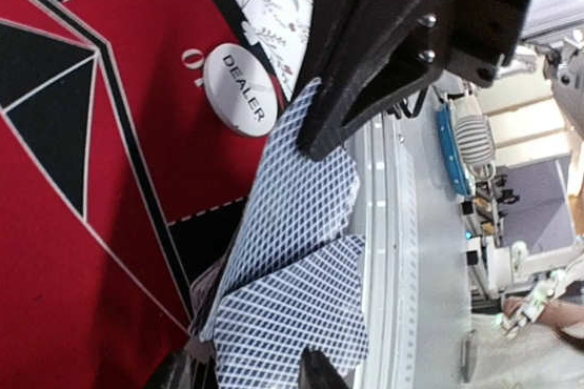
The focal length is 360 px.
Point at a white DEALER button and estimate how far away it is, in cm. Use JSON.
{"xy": [239, 88], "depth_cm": 16.1}
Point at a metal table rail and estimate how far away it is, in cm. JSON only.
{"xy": [405, 252], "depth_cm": 30.0}
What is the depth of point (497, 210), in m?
2.815
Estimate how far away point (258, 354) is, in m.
0.111
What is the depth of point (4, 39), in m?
0.086
